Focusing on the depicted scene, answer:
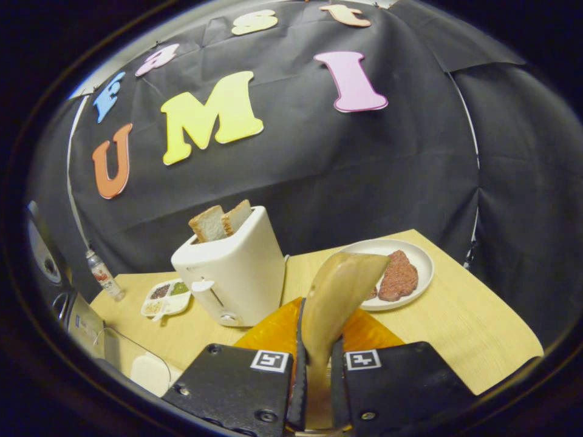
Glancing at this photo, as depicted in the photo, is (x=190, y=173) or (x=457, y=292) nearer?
(x=457, y=292)

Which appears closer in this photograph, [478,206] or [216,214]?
[216,214]

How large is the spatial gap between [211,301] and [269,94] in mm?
606

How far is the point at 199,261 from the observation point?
8.80 inches

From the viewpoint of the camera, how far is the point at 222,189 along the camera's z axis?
550 mm

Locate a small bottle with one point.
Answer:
(104, 276)

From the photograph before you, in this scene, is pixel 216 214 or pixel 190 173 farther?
pixel 190 173

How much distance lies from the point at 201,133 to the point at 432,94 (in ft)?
2.595

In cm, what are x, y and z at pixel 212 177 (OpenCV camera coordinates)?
(-24.2, -14.0, 54.5)

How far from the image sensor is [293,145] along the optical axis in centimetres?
50.9

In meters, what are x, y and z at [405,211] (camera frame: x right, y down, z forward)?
(0.359, -0.027, 0.538)

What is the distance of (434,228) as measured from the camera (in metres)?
0.544

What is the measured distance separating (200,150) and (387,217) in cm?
63.1

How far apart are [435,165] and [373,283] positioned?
2.102 feet

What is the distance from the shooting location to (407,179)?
510 millimetres

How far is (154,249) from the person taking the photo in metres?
0.606

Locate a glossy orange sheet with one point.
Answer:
[275, 331]

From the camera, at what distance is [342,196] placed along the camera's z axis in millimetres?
539

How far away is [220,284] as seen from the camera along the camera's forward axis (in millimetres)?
230
